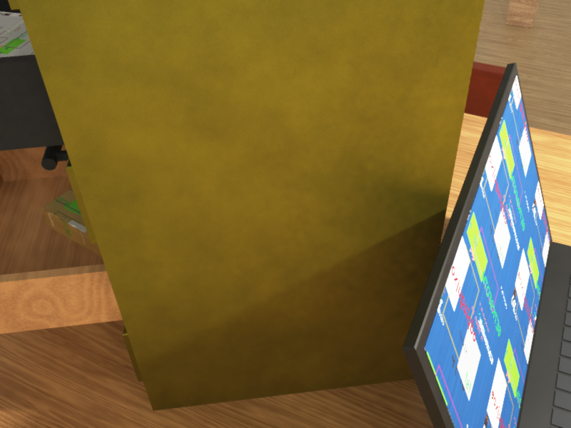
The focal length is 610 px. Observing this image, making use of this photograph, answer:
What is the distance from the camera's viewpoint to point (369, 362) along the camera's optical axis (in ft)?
1.756

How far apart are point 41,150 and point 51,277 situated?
0.213 metres

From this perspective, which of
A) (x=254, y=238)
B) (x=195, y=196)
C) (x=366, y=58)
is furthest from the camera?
(x=254, y=238)

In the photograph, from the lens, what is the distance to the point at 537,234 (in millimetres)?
606

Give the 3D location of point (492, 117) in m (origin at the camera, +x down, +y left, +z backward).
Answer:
(-0.080, -0.172, -0.501)

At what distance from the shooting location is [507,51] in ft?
8.938

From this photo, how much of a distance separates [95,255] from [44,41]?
0.893 ft

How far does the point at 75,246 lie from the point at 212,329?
0.557 ft

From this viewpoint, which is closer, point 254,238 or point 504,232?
point 254,238

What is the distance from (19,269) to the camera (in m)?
0.541

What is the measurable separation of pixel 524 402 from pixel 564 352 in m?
0.072

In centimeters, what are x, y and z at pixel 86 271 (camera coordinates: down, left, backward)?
(4.4, 15.1, -45.9)

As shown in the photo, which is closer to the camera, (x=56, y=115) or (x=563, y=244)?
(x=56, y=115)

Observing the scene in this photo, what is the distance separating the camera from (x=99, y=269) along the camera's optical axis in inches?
18.11

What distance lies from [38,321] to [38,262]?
7.8 centimetres

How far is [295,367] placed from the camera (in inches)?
20.73

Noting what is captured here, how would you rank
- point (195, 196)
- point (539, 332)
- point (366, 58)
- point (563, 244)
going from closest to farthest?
point (366, 58)
point (195, 196)
point (539, 332)
point (563, 244)

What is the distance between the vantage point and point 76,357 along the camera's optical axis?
0.592m

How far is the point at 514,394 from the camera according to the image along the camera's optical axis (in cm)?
49.8

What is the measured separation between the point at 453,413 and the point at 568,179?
1.659 ft

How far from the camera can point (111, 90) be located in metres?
0.337

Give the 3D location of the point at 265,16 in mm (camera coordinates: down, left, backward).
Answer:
(-104, 10, -319)
